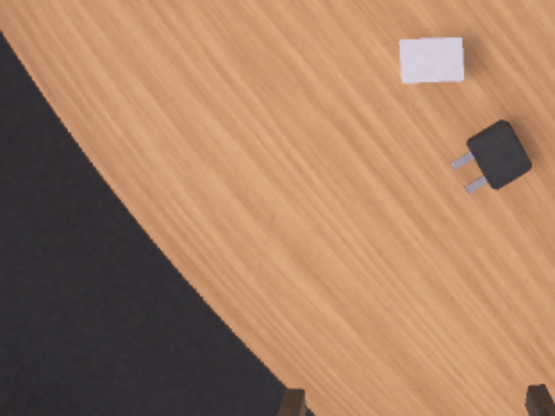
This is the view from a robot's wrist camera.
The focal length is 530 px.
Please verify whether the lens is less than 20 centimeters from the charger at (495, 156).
No.

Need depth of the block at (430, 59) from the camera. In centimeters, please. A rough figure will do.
About 35 centimeters.

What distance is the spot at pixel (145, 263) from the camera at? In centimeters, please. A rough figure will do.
About 84 centimeters.

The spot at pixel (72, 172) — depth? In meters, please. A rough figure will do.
About 0.82 meters.

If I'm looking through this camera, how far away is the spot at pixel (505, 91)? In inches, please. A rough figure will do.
About 15 inches.

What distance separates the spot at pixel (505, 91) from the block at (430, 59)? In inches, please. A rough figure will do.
About 3 inches.

